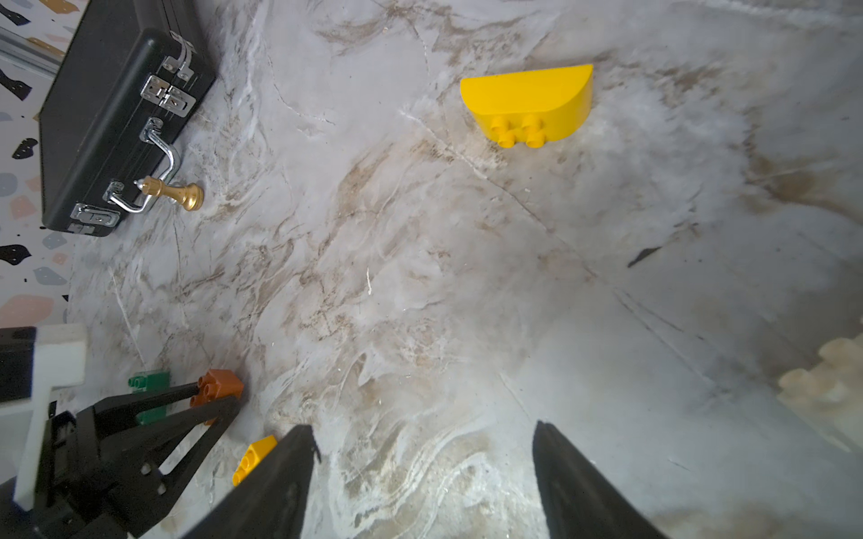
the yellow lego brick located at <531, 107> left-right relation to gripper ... Right.
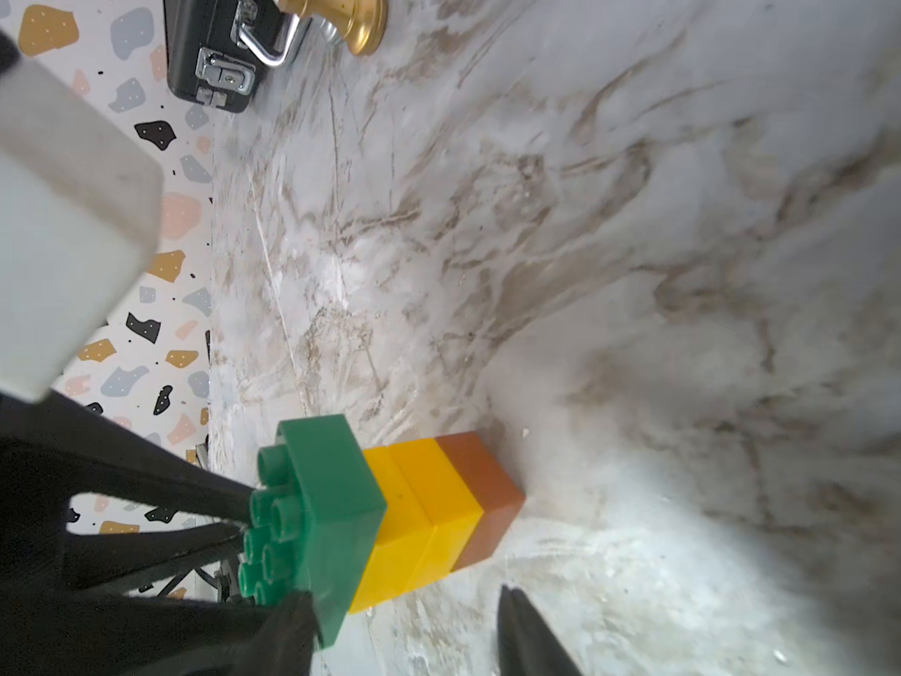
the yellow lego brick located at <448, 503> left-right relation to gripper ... Right.
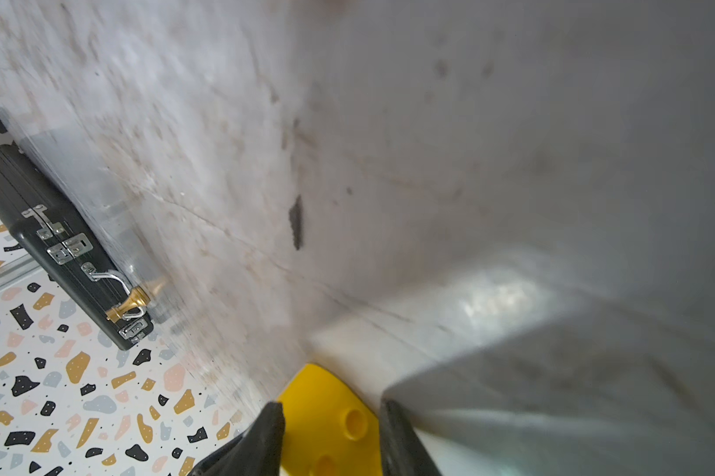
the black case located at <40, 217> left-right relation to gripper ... Left.
